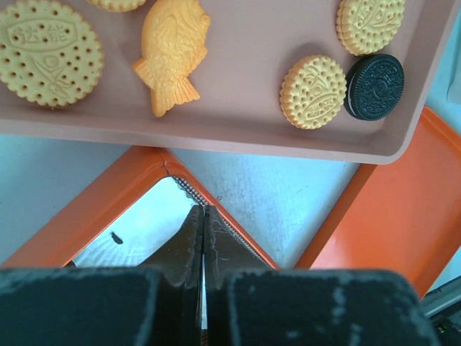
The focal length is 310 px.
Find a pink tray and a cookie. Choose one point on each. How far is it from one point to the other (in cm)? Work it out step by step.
Pink tray: at (266, 32), depth ~ 18.6 cm
Cookie: at (45, 48), depth ~ 14.1 cm
Offset in the image plane ~ 11.3 cm
Depth offset = 18.6 - 14.1 = 4.5 cm
Total distance = sqrt(offset in the image plane**2 + depth offset**2) = sqrt(11.3**2 + 4.5**2) = 12.2 cm
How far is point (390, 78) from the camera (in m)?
0.21
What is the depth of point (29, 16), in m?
0.14
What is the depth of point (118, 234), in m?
0.21
